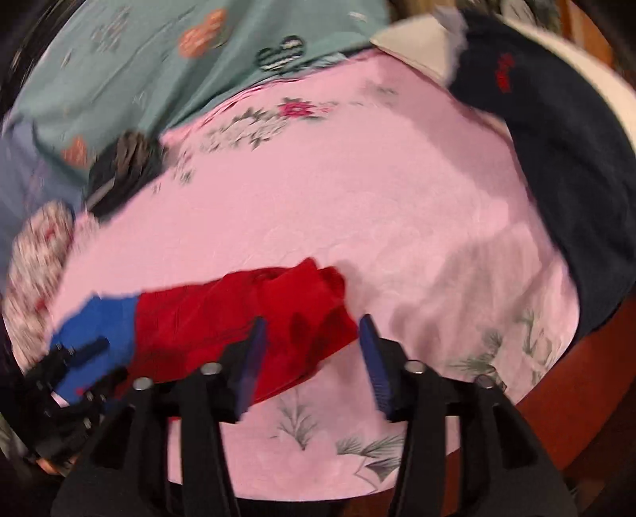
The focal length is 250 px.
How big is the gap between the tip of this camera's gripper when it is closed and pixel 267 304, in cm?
4.4

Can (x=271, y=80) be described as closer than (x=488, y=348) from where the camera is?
No

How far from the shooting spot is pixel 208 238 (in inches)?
11.30

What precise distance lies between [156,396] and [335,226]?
20.7cm

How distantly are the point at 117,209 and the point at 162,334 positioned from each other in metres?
0.490

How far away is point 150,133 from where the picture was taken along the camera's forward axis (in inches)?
21.55

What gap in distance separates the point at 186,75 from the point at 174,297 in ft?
2.060

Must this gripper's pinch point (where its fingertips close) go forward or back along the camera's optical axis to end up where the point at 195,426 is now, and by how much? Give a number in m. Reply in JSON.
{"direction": "back", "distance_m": 0.080}

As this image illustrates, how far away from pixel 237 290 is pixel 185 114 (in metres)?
0.665

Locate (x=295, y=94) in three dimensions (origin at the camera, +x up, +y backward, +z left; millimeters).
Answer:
(375, -463, 44)

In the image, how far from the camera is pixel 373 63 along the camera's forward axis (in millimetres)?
463

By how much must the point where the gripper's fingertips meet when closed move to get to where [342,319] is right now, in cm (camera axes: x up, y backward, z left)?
(-0.1, -2.2, -1.7)

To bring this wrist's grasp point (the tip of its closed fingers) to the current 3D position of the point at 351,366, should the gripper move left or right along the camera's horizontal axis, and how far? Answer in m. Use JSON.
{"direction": "right", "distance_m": 0.023}

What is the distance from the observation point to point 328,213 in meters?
0.251

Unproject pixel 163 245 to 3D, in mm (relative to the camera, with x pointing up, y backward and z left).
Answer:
(21, -319, 228)

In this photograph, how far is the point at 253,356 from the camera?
0.094 m

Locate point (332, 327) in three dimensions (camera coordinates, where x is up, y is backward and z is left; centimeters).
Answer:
(-4.2, -14.9, -1.1)

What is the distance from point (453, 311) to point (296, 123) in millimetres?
400

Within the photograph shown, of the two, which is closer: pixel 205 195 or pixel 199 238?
pixel 199 238

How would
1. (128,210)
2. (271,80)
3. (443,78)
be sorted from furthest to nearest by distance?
(271,80)
(128,210)
(443,78)

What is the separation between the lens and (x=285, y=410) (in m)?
0.144

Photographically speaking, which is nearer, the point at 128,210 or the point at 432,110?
the point at 432,110

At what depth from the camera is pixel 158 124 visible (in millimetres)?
539

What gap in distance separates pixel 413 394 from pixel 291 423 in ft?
0.344

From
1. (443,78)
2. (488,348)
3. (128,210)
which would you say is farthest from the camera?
(128,210)

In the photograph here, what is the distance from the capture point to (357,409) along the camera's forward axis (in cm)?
12.8

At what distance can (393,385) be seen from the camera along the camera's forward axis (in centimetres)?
7.0
